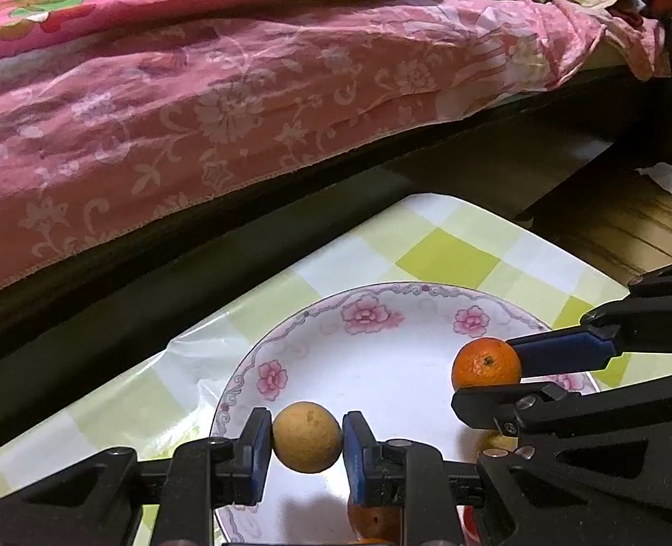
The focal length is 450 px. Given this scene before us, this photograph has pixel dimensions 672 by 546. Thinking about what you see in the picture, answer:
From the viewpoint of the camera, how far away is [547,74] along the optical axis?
443 millimetres

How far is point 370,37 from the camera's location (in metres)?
0.291

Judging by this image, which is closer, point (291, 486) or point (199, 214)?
point (291, 486)

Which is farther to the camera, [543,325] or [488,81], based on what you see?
[488,81]

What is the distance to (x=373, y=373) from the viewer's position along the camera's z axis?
0.226m

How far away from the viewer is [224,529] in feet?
0.459

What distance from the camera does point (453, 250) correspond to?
310 mm

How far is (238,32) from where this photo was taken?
9.82 inches

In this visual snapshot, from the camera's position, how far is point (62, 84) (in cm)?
19.2

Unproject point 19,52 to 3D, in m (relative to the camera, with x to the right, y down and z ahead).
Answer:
(-0.176, -0.133, 0.183)

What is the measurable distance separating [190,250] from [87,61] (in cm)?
13.0

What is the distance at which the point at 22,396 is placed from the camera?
19.8 centimetres

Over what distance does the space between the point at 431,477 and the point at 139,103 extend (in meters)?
0.225

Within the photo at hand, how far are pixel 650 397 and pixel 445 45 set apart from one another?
33.4cm

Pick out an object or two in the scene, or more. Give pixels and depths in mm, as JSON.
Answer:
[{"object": "pink flowered bedspread", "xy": [196, 100], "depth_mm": 228}, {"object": "tan round fruit", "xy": [307, 437], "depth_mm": 133}]

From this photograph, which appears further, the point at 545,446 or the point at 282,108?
the point at 282,108

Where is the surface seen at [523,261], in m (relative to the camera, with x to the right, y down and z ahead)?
(0.134, -0.010, 0.298)

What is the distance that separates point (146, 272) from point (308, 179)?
131 millimetres
